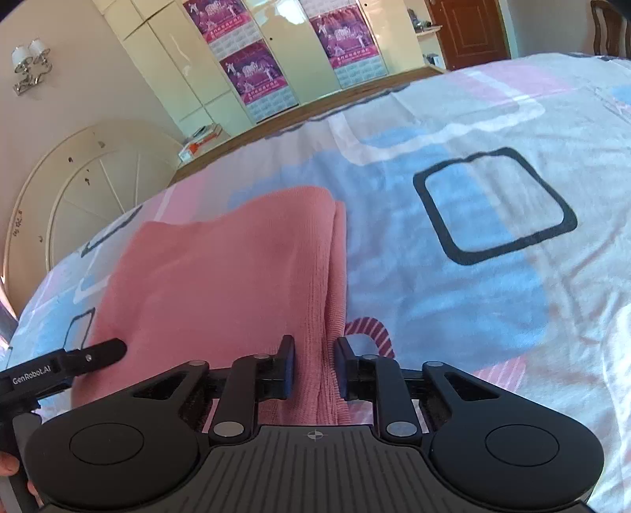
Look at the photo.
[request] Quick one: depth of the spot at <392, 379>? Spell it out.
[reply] three inches
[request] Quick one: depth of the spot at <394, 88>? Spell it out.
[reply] fifteen inches
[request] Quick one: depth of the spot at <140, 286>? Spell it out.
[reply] eight inches
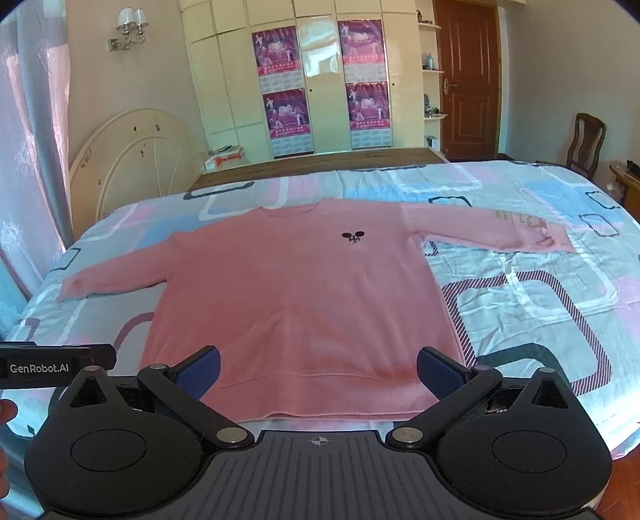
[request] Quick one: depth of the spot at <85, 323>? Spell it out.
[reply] nineteen inches
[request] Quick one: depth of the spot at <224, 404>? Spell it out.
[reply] thirteen inches
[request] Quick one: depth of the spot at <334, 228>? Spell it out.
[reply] twenty-five inches
